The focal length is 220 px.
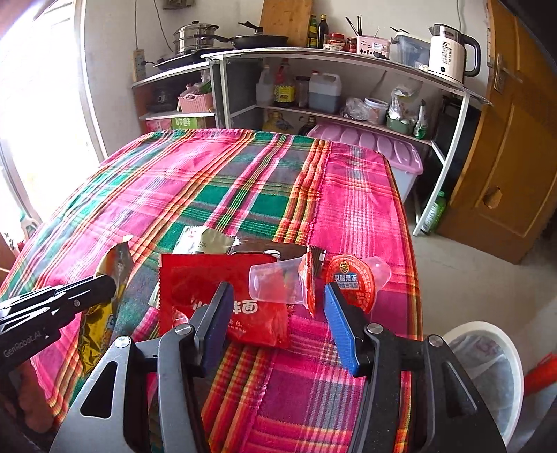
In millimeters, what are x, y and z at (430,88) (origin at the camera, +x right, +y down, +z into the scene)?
(787, -725, 728)

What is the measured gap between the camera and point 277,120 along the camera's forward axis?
3.787 feet

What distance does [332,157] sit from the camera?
0.315 metres

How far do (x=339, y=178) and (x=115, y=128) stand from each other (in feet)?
4.603

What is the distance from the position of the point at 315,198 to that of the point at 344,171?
86mm

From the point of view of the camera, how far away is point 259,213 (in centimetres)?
22.5

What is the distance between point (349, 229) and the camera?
20.6 cm

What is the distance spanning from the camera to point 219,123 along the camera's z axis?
92.5 cm

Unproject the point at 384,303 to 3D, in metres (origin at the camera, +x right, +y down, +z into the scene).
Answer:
(0.084, 0.060, 0.147)

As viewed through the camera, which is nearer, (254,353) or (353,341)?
(353,341)

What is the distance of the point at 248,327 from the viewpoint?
13.1 cm

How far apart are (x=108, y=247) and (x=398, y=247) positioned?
1.019ft

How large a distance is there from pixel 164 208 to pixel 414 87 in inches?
40.21

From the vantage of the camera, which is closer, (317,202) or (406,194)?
(317,202)

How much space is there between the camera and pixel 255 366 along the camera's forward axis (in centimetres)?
11.6

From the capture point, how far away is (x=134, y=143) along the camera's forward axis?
416 millimetres

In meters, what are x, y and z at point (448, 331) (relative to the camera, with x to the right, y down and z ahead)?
(0.643, 0.384, 0.545)

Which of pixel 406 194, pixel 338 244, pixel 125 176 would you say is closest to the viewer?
pixel 338 244

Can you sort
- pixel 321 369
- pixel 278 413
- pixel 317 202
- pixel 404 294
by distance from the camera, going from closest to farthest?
pixel 278 413 < pixel 321 369 < pixel 404 294 < pixel 317 202

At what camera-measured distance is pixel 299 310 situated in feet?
0.480

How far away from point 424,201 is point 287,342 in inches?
41.11

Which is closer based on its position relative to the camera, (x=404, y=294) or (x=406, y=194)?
(x=404, y=294)
